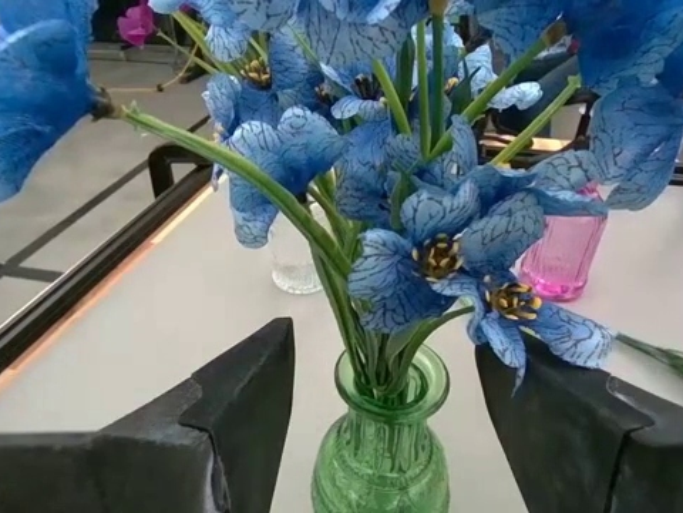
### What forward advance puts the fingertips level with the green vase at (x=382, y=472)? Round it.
7 cm

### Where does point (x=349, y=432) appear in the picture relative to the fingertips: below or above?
Below

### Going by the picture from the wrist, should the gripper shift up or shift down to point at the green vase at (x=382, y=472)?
Down

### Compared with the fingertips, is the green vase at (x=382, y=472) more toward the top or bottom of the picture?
Bottom

